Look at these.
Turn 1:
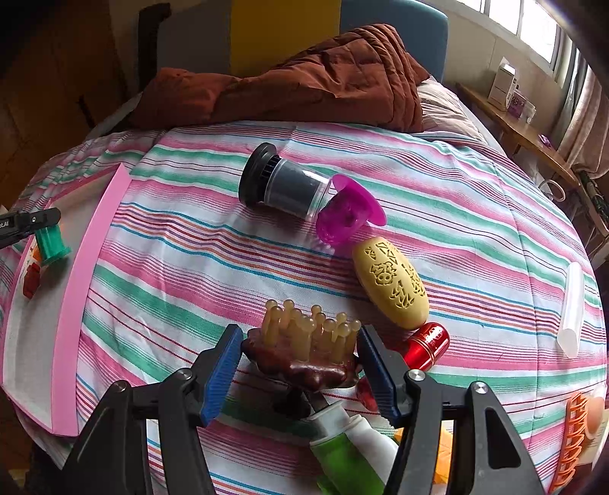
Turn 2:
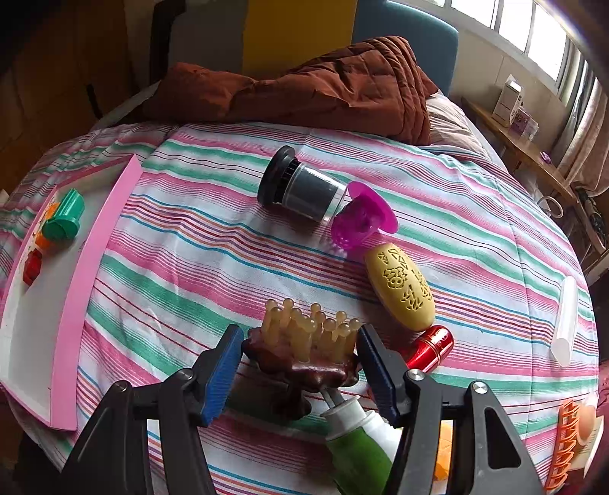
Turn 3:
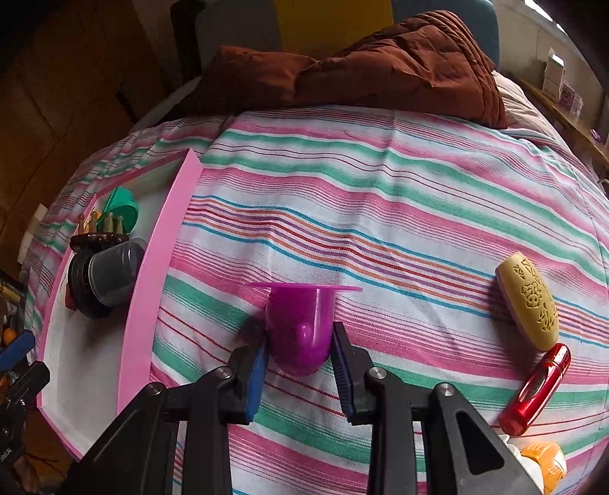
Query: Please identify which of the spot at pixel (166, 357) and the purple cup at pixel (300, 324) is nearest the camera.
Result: The purple cup at pixel (300, 324)
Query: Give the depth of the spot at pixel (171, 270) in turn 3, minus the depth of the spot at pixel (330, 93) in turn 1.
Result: -9 cm
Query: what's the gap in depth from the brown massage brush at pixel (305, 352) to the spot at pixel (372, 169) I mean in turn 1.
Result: About 13 cm
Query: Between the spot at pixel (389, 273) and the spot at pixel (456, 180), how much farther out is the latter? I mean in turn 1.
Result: About 8 cm
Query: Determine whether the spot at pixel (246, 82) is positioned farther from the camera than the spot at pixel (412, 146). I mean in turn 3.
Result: Yes
